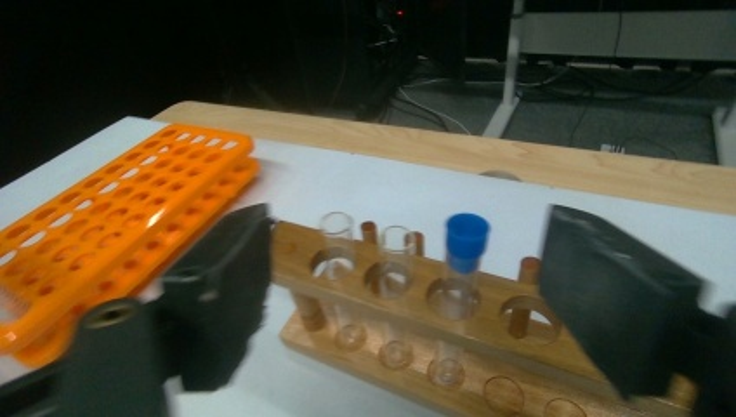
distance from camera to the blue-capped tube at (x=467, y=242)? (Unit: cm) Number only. 13.4
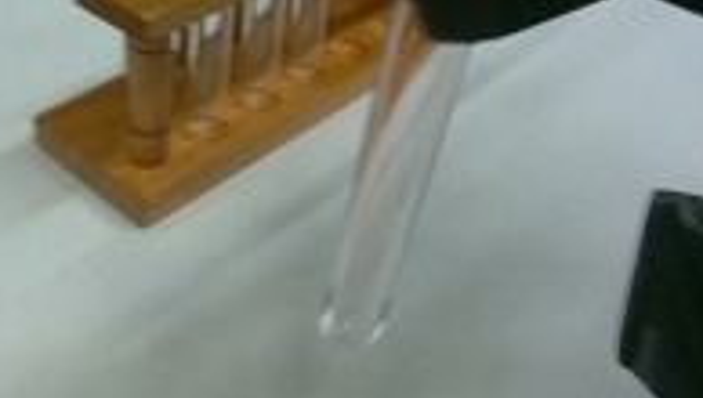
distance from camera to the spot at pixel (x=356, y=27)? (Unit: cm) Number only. 38.4
